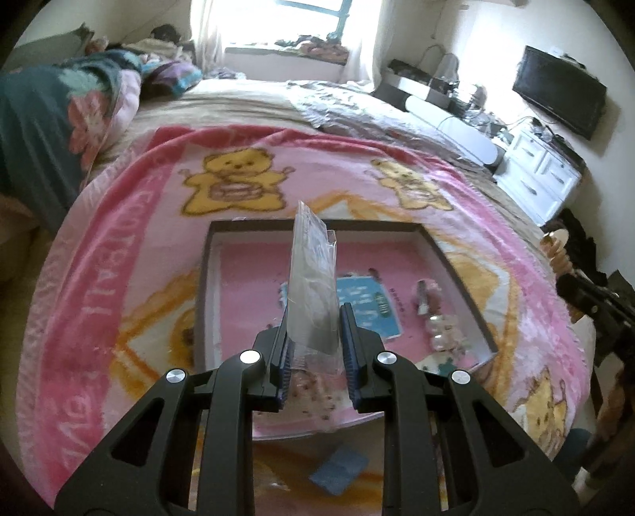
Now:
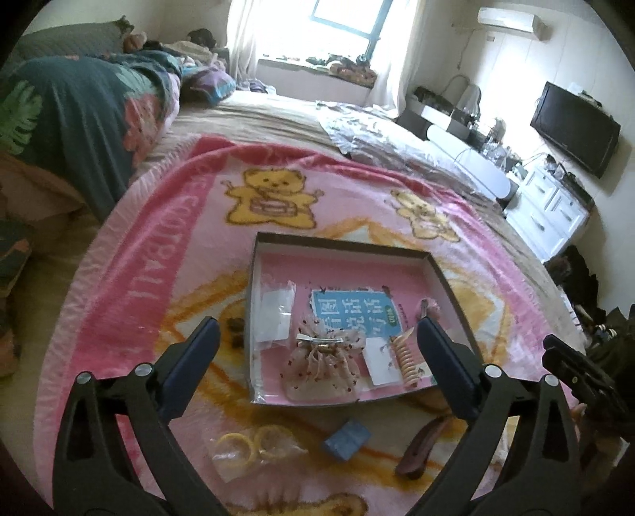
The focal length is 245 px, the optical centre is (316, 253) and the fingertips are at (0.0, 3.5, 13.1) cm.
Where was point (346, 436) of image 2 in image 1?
[335, 468]
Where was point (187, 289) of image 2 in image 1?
[139, 298]
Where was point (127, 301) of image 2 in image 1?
[81, 319]
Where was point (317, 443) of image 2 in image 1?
[303, 478]
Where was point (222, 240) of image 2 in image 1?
[177, 236]
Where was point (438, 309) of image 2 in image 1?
[438, 290]
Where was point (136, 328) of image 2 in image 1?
[92, 349]
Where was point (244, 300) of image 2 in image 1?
[202, 304]
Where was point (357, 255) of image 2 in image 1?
[335, 235]
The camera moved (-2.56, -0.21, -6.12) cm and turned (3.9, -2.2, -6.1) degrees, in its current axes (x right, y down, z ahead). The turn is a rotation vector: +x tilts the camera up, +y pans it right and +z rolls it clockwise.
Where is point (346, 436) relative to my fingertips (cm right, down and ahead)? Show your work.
Match in image 1: (335, 468)
Lens distortion: too large to triangulate
Depth by eye ~ 17.7 cm
Right of the camera ~ 2.7 cm
Down from the camera ~ 16.8 cm
From the fingertips = (right, down, depth) - fingertips = (2.7, 16.8, 17.7) - (0.0, 3.5, 13.1) = (2.7, 13.3, 4.6) cm
Would the fingertips close on that exact spot? no
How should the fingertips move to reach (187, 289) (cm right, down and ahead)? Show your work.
Match in image 1: (139, 298)
Lens distortion: too large to triangulate
Depth by eye ~ 27.8 cm
Right of the camera ~ -16.5 cm
Down from the camera ~ 4.6 cm
From the fingertips = (right, down, depth) - fingertips = (-16.5, 4.6, 27.8) - (0.0, 3.5, 13.1) = (-16.5, 1.1, 14.7) cm
Would the fingertips close on that exact spot? no
